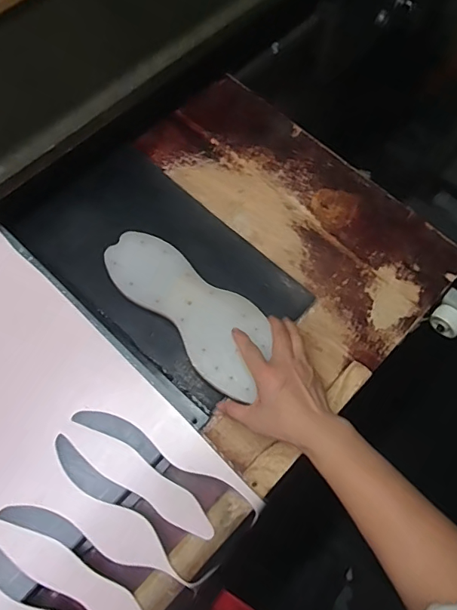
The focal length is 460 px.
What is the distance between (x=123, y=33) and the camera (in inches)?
20.87

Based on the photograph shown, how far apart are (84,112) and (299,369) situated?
0.399 m

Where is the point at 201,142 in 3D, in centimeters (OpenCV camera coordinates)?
(-3.9, -23.7, 67.0)

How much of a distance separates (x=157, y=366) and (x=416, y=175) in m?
1.324

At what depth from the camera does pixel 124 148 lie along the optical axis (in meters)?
0.644

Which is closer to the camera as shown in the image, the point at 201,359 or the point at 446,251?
the point at 201,359

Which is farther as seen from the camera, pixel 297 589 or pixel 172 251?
pixel 297 589

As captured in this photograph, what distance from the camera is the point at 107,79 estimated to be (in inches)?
21.83

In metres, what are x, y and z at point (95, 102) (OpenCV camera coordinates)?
(-0.163, -0.247, 0.561)

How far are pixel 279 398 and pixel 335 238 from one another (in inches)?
10.16

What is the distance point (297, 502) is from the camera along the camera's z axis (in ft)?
3.725

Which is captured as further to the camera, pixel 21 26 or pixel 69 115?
pixel 69 115

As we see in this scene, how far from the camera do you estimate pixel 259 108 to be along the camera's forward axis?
0.686 metres

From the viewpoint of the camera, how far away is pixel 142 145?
655 millimetres

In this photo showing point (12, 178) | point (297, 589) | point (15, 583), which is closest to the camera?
point (15, 583)

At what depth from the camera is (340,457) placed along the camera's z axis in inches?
16.92

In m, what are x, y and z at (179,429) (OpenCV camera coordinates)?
(-0.054, 0.138, 0.501)

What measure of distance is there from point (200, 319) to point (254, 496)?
204mm

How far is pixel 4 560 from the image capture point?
1.469ft

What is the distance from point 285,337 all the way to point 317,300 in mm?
93

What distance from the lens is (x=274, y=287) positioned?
587 millimetres

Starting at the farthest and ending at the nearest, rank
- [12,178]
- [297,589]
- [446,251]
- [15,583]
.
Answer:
1. [297,589]
2. [446,251]
3. [12,178]
4. [15,583]

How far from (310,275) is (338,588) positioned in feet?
3.265
